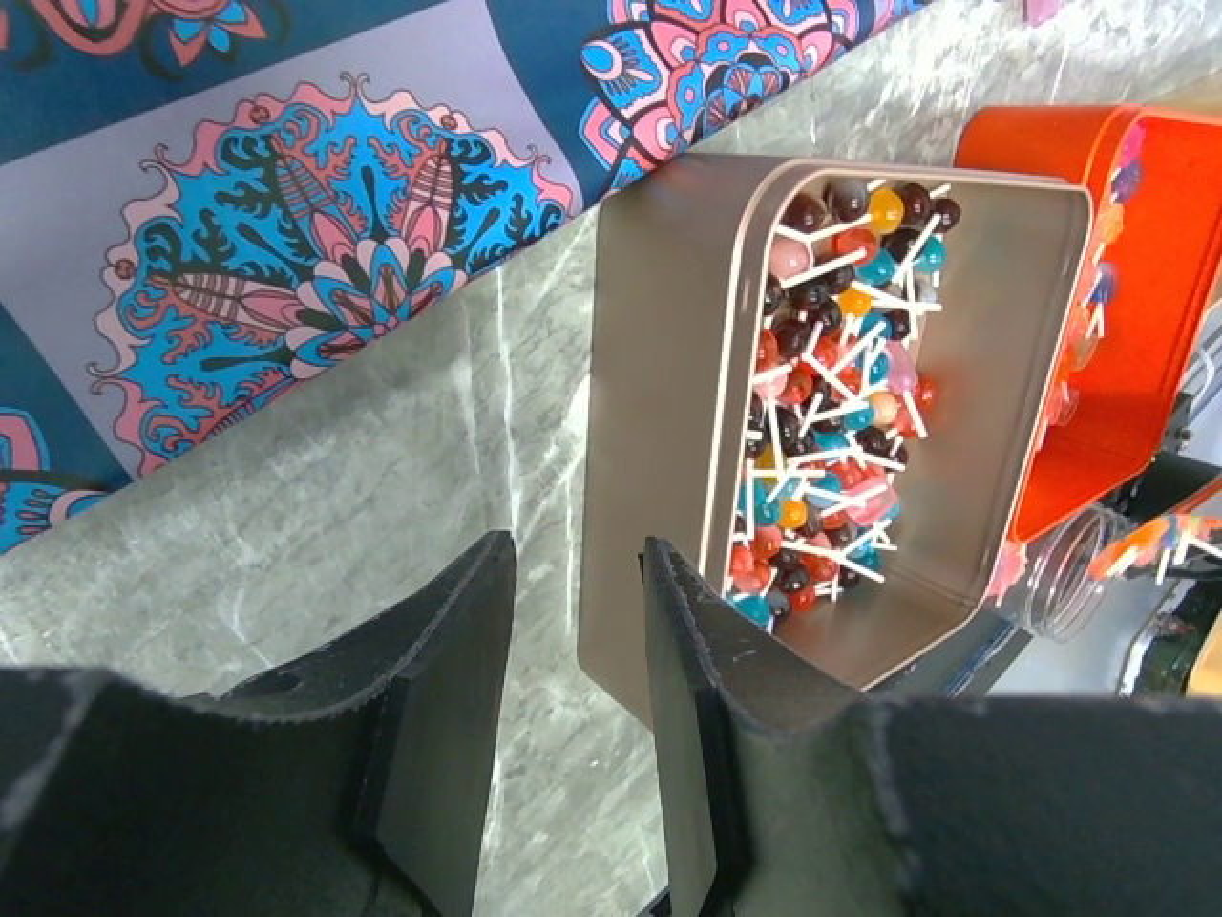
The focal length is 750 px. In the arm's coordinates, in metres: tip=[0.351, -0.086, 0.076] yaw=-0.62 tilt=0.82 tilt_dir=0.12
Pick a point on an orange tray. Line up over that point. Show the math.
Orange tray: pixel (1165, 256)
Where the gripper would land: (431, 455)
Gap right in the image ≈ 0.422 m
Gap up in the image ≈ 0.032 m
Image right, in the arm's axes = (cos(yaw), sin(yaw)) = (cos(-0.62), sin(-0.62)) = (0.814, -0.581)
Image up, in the arm's axes = (-sin(yaw), cos(yaw)) = (0.581, 0.814)
Move = gap right * image right + gap up * image up = 0.422 * (0.814, -0.581) + 0.032 * (0.581, 0.814) = (0.362, -0.219) m
Target = tip + move = (0.351, -0.086) + (0.362, -0.219) = (0.713, -0.305) m
Length of the move = sqrt(0.362^2 + (-0.219)^2) = 0.423 m
Lined up already (within 0.02 m)? 0.423 >= 0.02, so no
